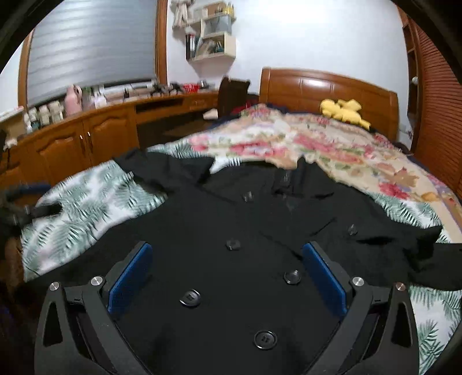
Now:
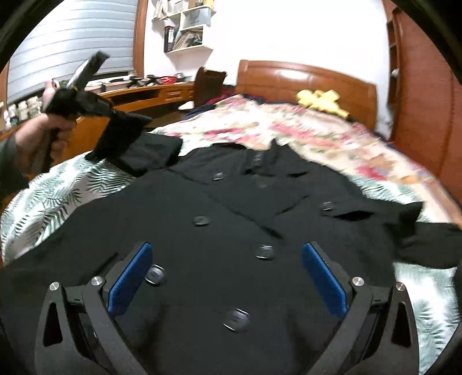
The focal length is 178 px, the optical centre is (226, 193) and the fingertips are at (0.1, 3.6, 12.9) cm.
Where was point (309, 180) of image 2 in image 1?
[336, 202]
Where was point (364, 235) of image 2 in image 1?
[384, 260]
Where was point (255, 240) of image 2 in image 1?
[284, 265]
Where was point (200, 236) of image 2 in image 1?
[233, 260]
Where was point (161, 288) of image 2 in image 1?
[192, 309]
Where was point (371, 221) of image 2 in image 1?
[392, 246]
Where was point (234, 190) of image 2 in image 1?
[264, 212]
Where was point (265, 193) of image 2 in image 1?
[294, 215]
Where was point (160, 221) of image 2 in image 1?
[194, 243]
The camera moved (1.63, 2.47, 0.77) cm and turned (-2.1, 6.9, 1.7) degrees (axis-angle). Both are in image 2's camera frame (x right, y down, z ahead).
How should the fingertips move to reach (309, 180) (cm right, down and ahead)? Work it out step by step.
In image 1: (336, 202)
Lens distortion: too large to triangulate
Depth by eye: about 31.7 cm
Right of the camera: about 16.3 cm
Down from the camera: about -2.5 cm
From the fingertips = (right, down, depth) - fingertips = (16.3, -2.5, 31.7) - (0.1, 3.6, 12.9) = (16.2, -6.1, 18.8) cm
Between the fingers? no
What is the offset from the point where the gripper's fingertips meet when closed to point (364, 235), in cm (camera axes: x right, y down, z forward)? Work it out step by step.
In image 1: (384, 260)
Lens distortion: too large to triangulate
Depth by eye: about 17.8 cm
Right of the camera: about 18.5 cm
Down from the camera: about 5.7 cm
From the fingertips = (right, down, depth) - fingertips = (18.5, 5.7, 17.8) - (0.1, 3.6, 12.9) = (18.4, 2.1, 4.9) cm
Between the fingers? no
